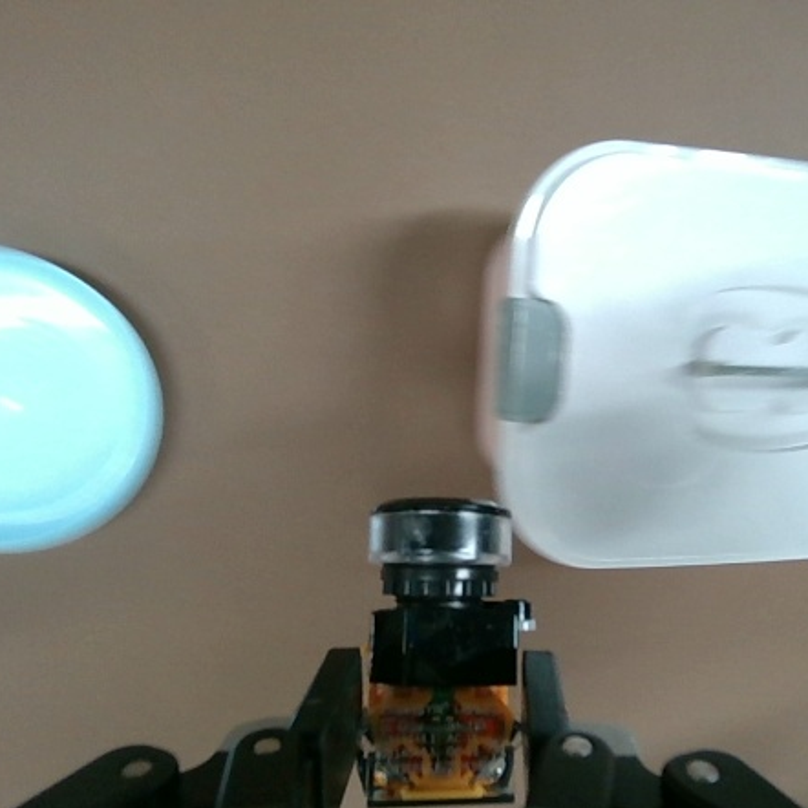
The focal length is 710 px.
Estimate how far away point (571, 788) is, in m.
0.105
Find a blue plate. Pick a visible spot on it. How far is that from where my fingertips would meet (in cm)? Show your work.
Where the fingertips would meet: at (438, 714), depth ≈ 16.4 cm
Blue plate: at (28, 415), depth ≈ 44.7 cm
Forward = object depth − fingertip depth = 44.7 − 16.4 = 28.3 cm
Right of the fingertips ≈ -27.9 cm
Down from the fingertips ≈ -8.2 cm
Distance = √(forward² + right² + down²) = √(28.3² + (-27.9)² + (-8.2)²) = 40.6 cm
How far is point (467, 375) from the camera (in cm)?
52.7
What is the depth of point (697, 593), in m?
0.615
